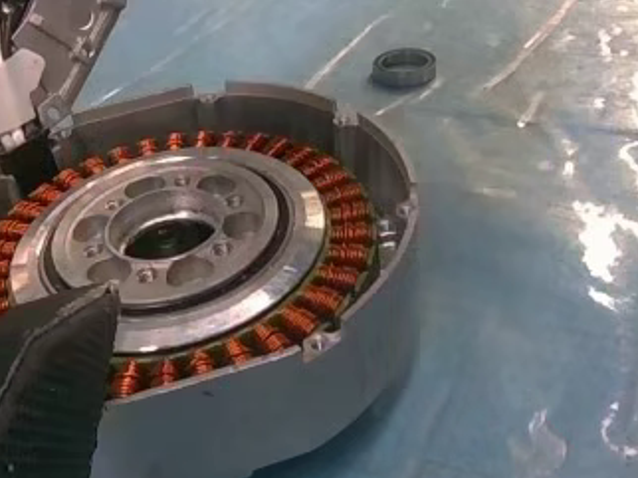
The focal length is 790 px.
<question>How far away does the surface at (175, 96) sit from the point where this was shot? Tell me briefly.</question>
<answer>Roughly 17.2 cm.</answer>
<question>What's the distance to the surface at (298, 177) from the camera position? Tell me briefly.</question>
<answer>15.0 cm or so.</answer>
<question>Between the surface at (175, 96) and the surface at (298, 177), how far is it? Answer in a sentence.</question>
<answer>It comes to 4.1 cm.</answer>
<question>Of the surface at (377, 338) and the surface at (500, 292), which has the smaller depth? Tell me briefly.</question>
<answer>Looks like the surface at (377, 338).</answer>
